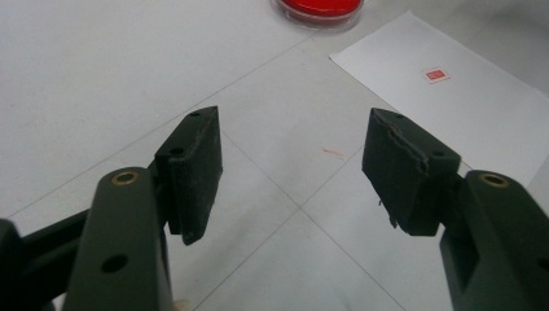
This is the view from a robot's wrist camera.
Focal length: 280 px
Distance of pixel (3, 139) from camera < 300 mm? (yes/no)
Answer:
Yes
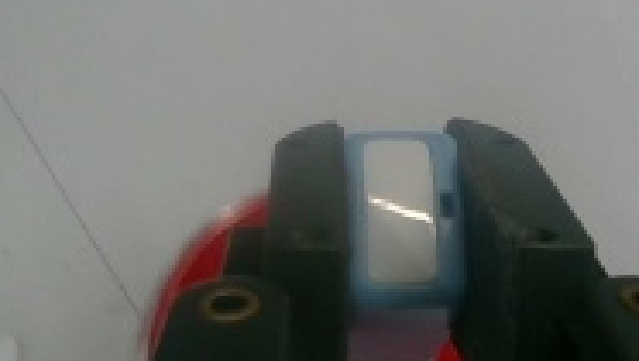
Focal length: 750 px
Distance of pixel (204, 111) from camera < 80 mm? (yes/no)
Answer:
No
